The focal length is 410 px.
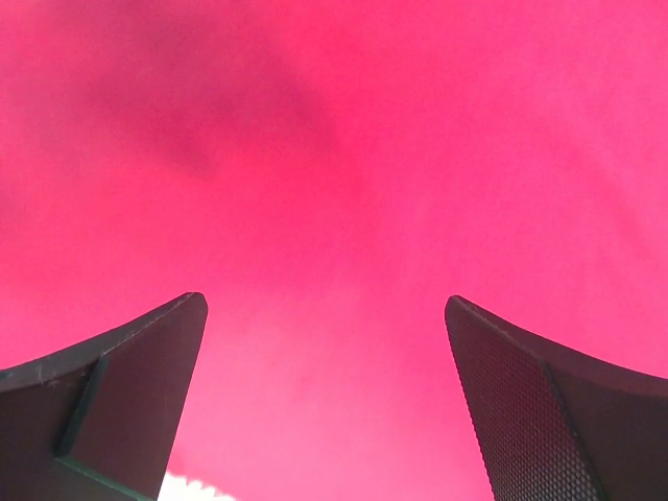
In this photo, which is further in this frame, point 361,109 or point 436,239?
point 436,239

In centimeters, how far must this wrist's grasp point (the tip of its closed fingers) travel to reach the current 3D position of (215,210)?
8.8

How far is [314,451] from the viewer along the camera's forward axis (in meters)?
0.306

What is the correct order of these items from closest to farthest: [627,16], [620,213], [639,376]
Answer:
1. [639,376]
2. [627,16]
3. [620,213]

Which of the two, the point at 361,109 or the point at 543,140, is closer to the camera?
the point at 361,109

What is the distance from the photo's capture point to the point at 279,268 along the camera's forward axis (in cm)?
22.7

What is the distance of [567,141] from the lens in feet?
0.707

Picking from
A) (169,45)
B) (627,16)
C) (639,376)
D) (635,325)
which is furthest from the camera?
(635,325)

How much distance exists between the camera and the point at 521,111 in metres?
0.204

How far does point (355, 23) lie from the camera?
176 millimetres

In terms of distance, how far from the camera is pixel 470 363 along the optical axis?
12.4cm

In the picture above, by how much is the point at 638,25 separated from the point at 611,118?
0.042m

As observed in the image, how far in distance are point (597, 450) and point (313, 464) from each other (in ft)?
0.933

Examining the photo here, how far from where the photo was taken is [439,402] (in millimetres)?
299

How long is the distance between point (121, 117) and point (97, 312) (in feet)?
0.356

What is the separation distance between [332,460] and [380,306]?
0.145m

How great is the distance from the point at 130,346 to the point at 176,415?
40mm

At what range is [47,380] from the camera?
0.071 metres

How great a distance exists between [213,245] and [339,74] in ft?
0.346

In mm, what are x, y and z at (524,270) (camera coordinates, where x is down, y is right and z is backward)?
(10, 123, -253)

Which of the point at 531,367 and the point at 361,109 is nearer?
the point at 531,367

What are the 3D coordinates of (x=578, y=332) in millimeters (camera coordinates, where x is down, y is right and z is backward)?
(55, 178, -285)

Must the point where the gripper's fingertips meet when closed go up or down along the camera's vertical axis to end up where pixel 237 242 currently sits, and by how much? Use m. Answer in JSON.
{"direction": "up", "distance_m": 0.024}

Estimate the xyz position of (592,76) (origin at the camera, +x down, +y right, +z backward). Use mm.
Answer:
(-88, 133, -201)

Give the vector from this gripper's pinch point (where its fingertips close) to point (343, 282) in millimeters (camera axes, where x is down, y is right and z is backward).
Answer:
(-2, 12, -88)

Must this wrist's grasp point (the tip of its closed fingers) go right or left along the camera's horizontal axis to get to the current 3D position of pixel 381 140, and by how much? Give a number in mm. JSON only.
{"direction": "right", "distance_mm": 29}

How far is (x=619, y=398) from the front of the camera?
0.200ft
